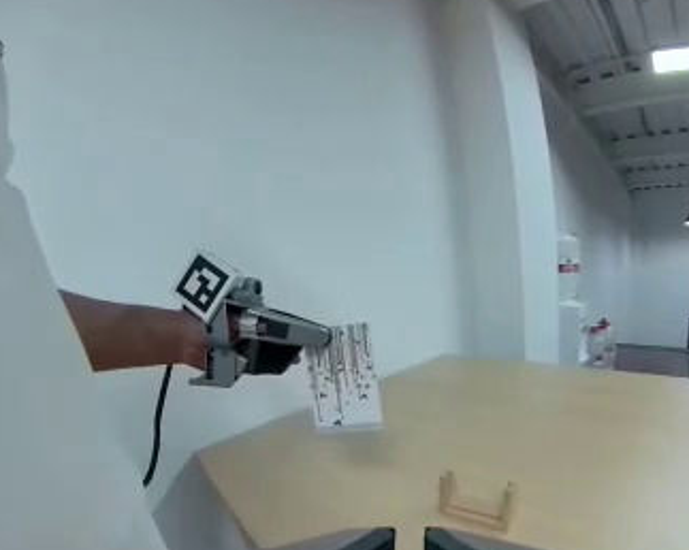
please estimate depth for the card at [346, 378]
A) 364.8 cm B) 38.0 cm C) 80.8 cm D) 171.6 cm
B
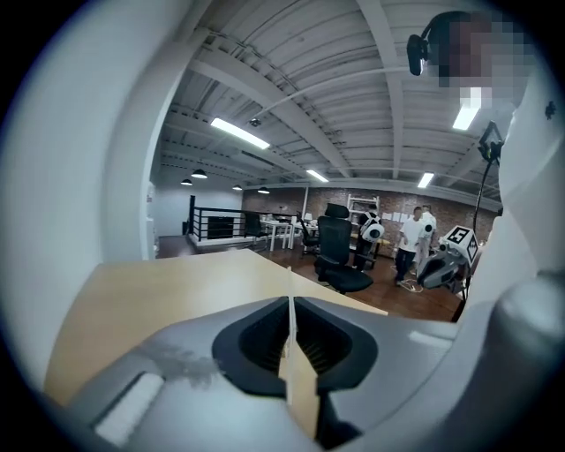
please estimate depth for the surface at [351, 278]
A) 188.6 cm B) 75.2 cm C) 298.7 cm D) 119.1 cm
D
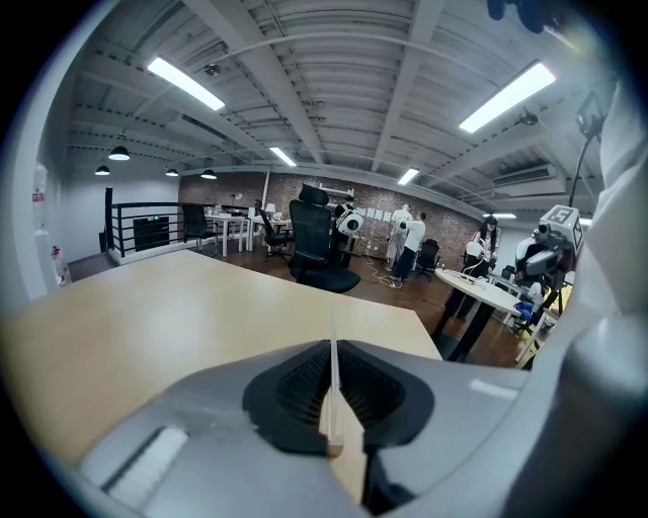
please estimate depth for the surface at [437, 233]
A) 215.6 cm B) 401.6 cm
B
